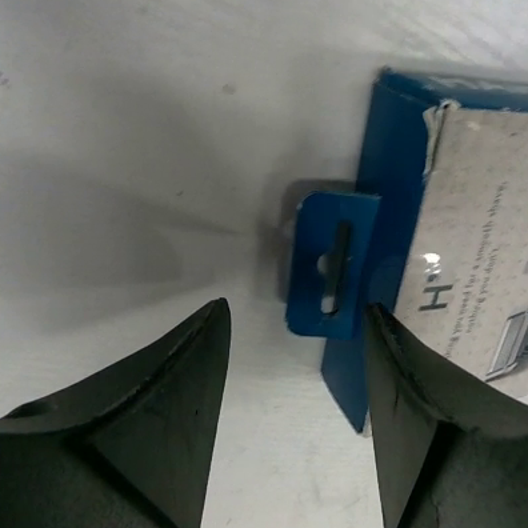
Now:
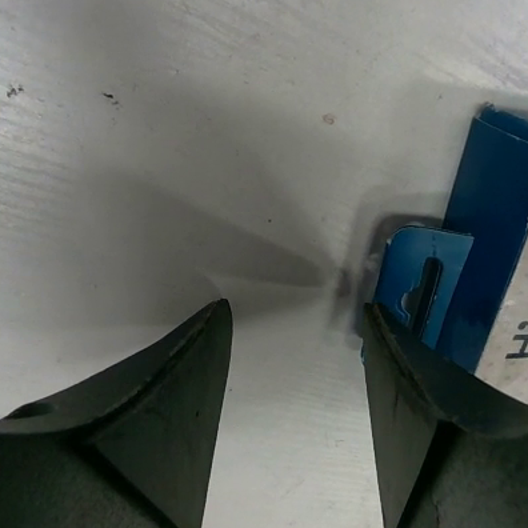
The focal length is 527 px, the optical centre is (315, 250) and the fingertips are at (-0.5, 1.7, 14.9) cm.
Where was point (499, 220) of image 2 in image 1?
[401, 179]
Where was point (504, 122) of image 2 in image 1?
[400, 84]
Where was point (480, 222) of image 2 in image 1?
[386, 182]
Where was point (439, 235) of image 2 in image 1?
[347, 197]
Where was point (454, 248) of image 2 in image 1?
[362, 209]
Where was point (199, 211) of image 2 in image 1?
[107, 187]
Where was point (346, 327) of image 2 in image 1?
[271, 294]
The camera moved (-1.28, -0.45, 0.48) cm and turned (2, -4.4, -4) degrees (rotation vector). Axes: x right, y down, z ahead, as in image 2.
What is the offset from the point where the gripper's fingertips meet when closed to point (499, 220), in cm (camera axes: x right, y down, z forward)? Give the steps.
Match in image 1: (401, 179)
Lens distortion: small
Without the rotation = (401, 179) rotated by (-2, 4.4, 4) degrees = (447, 204)
Shift in x = 447 − 499 = -52 px
Pixels from centre = 447 − 315 = 132 px
Depth = (focal length × move right − pixels from centre × move ahead) / shift = (527 × (-1.28) − 132 × 0.48) / (-52) = (-674.56 − 63.36) / (-52) = -737.92 / (-52) = 14.2 cm
Right of the camera = (x − centre x) × depth / focal length = (499 − 315) × 14.2 / 527 = 5.0 cm
Down from the camera = (y − centre y) × depth / focal length = (220 − 250) × 14.2 / 527 = -0.8 cm
Offset = (right, down, depth) − fingertips = (5.0, -0.8, 14.2) − (-0.5, 1.7, 14.9) = (5.5, -2.5, -0.7) cm
Between the fingers? no
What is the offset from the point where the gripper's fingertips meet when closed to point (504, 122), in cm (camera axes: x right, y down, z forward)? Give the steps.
Match in image 1: (400, 84)
Lens distortion: small
Without the rotation = (400, 84) rotated by (-2, 4.4, 4) degrees = (452, 109)
Shift in x = 452 − 504 = -52 px
Pixels from centre = 452 − 315 = 137 px
Depth = (focal length × move right − pixels from centre × move ahead) / shift = (527 × (-1.28) − 137 × 0.48) / (-52) = (-674.56 − 65.76) / (-52) = -740.32 / (-52) = 14.2 cm
Right of the camera = (x − centre x) × depth / focal length = (504 − 315) × 14.2 / 527 = 5.1 cm
Down from the camera = (y − centre y) × depth / focal length = (122 − 250) × 14.2 / 527 = -3.4 cm
Offset = (right, down, depth) − fingertips = (5.1, -3.4, 14.2) − (-0.5, 1.7, 14.9) = (5.6, -5.1, -0.7) cm
Between the fingers? no
